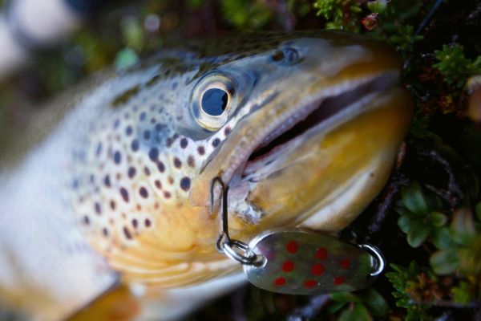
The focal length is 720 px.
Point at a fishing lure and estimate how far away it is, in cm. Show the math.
Location: (299, 258)
Edge pixels: (219, 237), (374, 278)
Size in the image = √((374 - 219)² + (278 - 237)²) = 160 px
True size ≈ 4.0 cm
Depth = focal length × true size / size in the image = 720 × 4.0 / 160 = 18.0 cm
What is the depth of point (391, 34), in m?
0.199
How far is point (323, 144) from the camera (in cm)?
16.9
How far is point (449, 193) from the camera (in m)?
0.181
